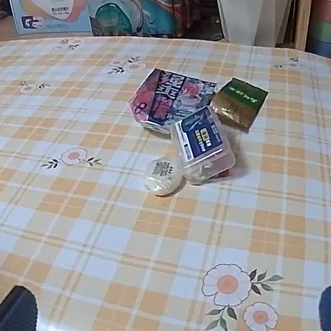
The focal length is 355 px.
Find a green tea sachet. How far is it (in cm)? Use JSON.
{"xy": [241, 102], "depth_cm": 44.6}
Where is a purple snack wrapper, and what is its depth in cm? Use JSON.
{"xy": [171, 99], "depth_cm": 43.5}
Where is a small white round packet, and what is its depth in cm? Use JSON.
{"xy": [164, 176], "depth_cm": 34.6}
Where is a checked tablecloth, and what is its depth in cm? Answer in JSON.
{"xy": [295, 225], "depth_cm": 31.7}
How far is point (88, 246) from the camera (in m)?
0.307
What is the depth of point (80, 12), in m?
0.743
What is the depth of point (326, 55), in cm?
62.0
